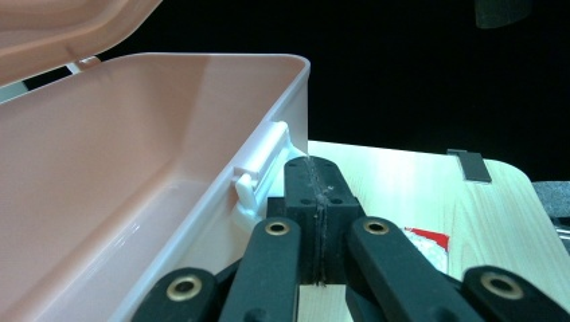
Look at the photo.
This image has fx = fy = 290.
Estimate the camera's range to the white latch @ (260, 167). 3.2 inches
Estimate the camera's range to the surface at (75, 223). 8.2 inches
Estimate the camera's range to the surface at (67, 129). 7.6 inches
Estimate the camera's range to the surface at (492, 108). 26.1 inches
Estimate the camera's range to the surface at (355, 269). 2.8 inches
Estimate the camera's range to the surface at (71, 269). 8.1 inches
